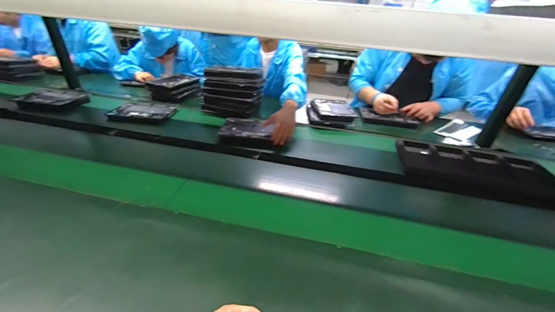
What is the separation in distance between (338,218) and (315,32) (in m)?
0.443

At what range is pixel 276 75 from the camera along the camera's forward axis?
1327 mm

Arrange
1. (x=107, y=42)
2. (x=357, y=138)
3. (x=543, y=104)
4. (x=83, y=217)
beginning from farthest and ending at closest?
(x=107, y=42), (x=543, y=104), (x=357, y=138), (x=83, y=217)

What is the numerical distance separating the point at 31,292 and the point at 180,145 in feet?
1.749

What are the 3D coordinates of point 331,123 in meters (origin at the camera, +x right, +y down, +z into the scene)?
(0.237, -0.143, 1.063)

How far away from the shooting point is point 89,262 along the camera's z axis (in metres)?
0.485

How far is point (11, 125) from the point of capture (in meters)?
0.958

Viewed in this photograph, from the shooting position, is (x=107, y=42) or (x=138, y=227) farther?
(x=107, y=42)

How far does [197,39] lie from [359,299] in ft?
5.610

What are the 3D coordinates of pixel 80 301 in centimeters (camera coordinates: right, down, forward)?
(-34.4, 25.5, 42.3)

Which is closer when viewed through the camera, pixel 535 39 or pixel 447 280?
pixel 535 39

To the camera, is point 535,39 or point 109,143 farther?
point 109,143

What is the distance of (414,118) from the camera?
3.834 ft

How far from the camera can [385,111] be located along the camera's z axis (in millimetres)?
1156

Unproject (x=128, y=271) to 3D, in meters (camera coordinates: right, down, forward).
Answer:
(-0.292, 0.225, 0.473)

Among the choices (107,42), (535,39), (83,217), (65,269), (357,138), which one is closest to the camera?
(535,39)

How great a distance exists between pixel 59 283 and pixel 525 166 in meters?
1.329

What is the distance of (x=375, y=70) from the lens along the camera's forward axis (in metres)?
1.303

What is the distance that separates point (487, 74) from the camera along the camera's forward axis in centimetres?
129.6

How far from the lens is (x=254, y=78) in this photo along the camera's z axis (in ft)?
3.562

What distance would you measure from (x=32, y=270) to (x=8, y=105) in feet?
3.258

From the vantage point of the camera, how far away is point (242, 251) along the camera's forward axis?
1.725 feet

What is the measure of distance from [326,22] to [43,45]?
222.7 cm
